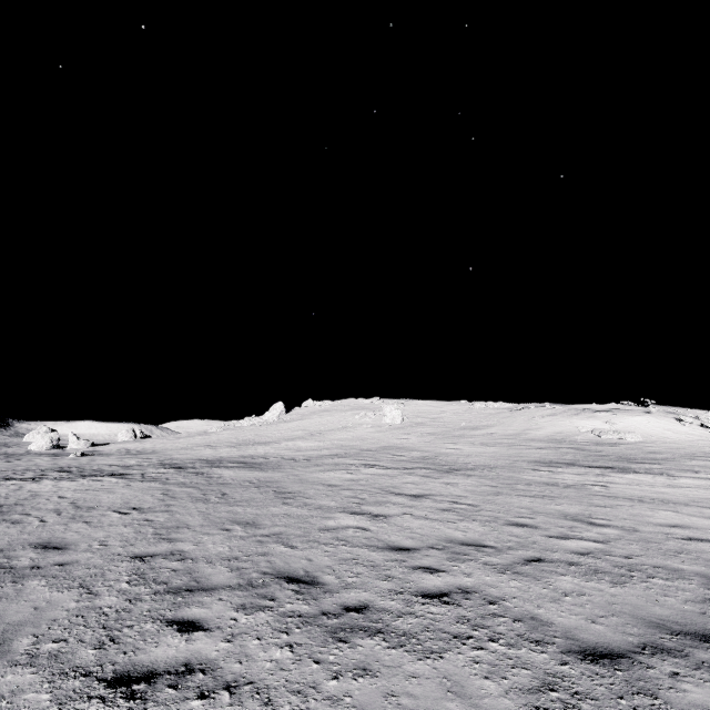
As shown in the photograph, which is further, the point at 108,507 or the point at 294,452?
the point at 294,452

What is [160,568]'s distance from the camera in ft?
21.8

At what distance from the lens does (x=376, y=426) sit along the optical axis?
141 ft

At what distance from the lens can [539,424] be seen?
114 ft

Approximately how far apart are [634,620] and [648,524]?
6.44m

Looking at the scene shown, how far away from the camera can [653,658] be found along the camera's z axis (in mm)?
4156

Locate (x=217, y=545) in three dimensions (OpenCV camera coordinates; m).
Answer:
(-3.07, 4.26, 7.95)

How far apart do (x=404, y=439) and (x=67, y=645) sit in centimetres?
3087

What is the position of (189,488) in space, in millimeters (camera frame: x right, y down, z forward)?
(-6855, 5525, 14672)

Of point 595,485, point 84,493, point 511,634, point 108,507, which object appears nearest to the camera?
point 511,634

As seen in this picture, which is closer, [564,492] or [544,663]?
[544,663]

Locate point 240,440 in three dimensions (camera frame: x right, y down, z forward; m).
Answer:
(-13.63, 10.21, 42.16)

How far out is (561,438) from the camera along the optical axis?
2967 cm

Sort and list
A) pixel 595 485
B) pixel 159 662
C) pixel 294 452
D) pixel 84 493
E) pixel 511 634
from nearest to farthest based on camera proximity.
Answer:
pixel 159 662
pixel 511 634
pixel 84 493
pixel 595 485
pixel 294 452

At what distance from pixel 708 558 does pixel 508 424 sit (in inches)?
1233

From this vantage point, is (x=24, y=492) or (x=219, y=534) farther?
(x=24, y=492)

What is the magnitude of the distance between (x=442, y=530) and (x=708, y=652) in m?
5.35

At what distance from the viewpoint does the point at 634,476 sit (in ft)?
55.7

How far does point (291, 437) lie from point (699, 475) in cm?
3415

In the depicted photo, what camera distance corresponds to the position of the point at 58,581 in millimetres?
6039

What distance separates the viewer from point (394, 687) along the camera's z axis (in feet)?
11.9

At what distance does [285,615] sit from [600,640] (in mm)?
4137

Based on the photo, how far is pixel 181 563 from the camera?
22.7 feet
